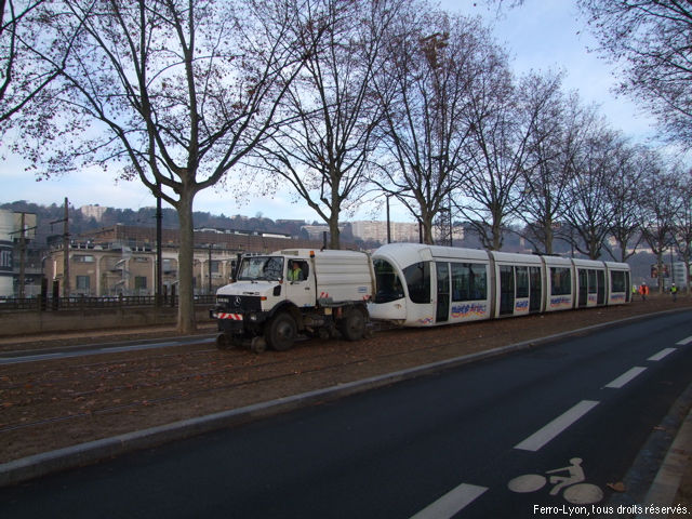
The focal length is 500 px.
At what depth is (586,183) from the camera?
4009 centimetres

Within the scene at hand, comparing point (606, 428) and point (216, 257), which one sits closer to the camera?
point (606, 428)

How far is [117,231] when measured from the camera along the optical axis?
7962 cm

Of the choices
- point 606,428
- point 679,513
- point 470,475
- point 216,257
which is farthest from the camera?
point 216,257

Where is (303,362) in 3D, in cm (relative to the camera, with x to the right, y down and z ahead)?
(-92, 222, 1077)

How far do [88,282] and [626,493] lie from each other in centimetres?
7119

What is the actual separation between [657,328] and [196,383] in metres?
16.8

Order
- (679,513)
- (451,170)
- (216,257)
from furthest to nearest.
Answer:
(216,257), (451,170), (679,513)

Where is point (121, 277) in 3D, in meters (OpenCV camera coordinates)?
(-29.33, 2.33, 65.50)

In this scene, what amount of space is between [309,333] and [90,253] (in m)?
60.7

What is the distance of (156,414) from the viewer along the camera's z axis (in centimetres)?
637

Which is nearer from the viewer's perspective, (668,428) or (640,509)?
(640,509)

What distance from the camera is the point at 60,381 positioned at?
29.2 feet

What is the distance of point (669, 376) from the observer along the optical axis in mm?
8977

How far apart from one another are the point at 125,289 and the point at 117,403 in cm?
5980

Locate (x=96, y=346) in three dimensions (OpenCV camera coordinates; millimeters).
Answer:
(-7702, 2690, 15484)

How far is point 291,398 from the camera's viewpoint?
7078 mm

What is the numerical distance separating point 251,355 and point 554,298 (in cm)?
1818

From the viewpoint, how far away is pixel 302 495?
13.4 feet

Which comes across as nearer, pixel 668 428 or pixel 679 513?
pixel 679 513

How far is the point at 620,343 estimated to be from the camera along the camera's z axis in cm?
1365

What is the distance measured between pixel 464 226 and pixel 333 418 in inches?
1530

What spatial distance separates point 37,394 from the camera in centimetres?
782
